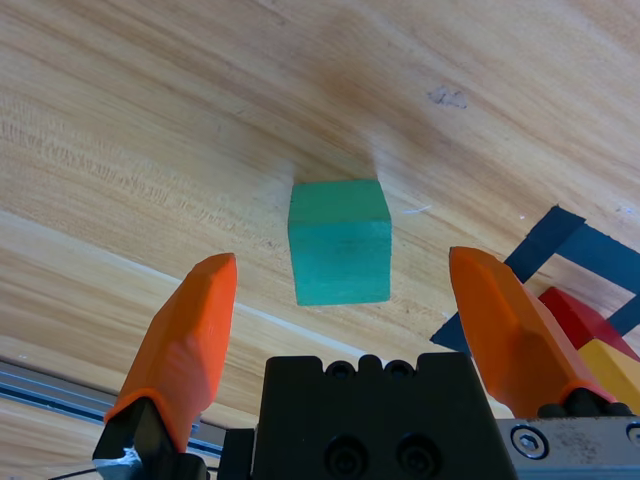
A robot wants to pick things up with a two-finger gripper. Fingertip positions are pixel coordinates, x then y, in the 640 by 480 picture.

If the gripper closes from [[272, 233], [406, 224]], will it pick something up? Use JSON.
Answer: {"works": true}

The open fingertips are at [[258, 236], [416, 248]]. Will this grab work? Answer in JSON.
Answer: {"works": true}

